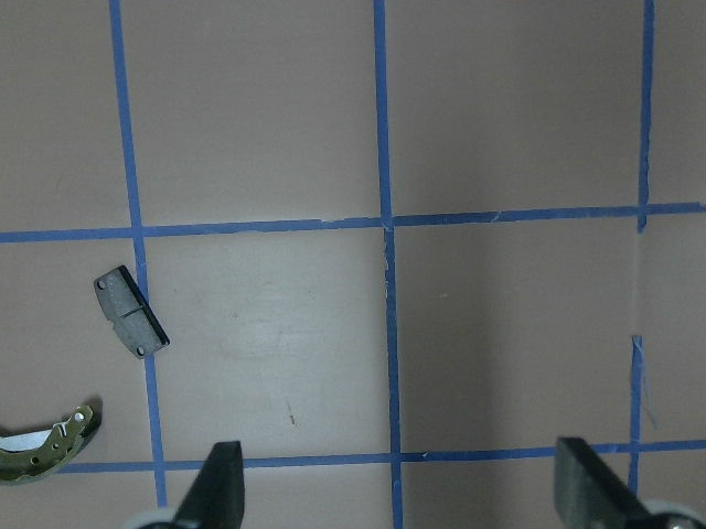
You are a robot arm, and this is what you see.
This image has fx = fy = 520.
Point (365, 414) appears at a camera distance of 52.3 centimetres.
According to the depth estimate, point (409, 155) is 47.7 centimetres from the camera.
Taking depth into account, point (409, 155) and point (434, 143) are 2.5 centimetres apart.
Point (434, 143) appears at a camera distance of 47.5 centimetres.
